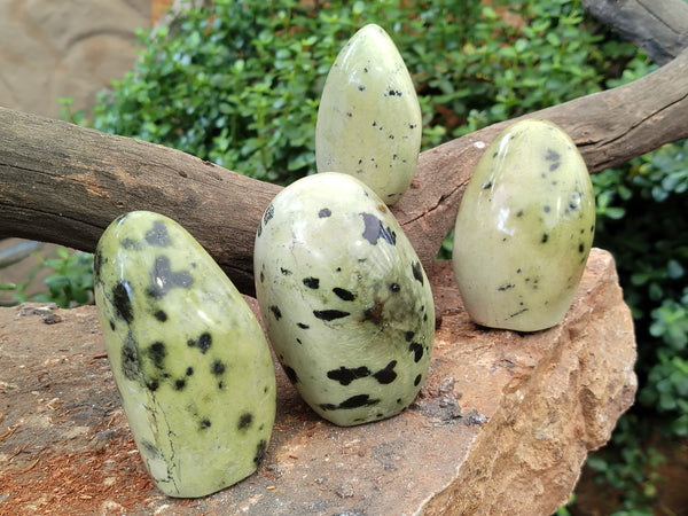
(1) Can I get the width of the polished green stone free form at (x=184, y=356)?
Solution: roughly 6.4 cm
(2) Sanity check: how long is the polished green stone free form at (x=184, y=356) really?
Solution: roughly 12.0 cm
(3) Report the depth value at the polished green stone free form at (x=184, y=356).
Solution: roughly 44.3 cm
